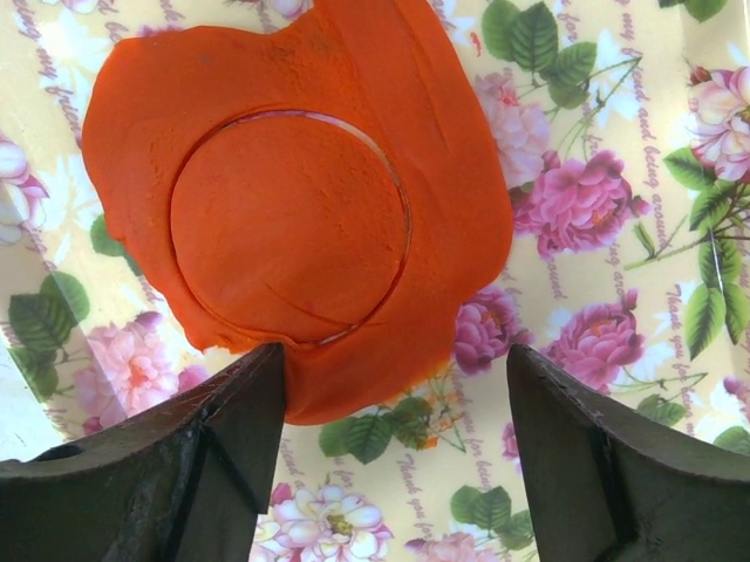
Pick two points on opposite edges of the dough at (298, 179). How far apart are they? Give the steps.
True size: about 10.9 cm
Opposite edges: (246, 32), (378, 403)
Size in pixels = sqrt((378 - 246)^2 + (403 - 32)^2) = 394 px
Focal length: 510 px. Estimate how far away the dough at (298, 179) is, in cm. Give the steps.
Distance = focal length * true size / size in pixels = 510 * 10.9 / 394 = 14.1 cm
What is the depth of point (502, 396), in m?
0.162
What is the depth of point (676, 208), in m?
0.154
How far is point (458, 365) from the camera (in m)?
0.157
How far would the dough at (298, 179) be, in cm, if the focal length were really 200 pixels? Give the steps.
Distance = focal length * true size / size in pixels = 200 * 10.9 / 394 = 5.5 cm
